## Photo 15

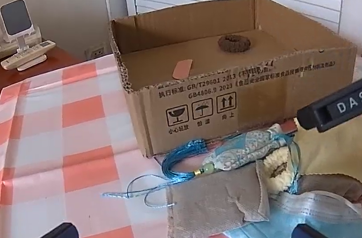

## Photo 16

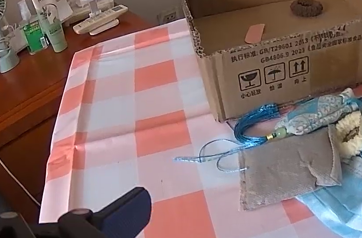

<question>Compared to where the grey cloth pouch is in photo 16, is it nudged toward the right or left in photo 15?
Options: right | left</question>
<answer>left</answer>
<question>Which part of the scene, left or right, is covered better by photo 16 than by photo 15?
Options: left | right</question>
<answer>left</answer>
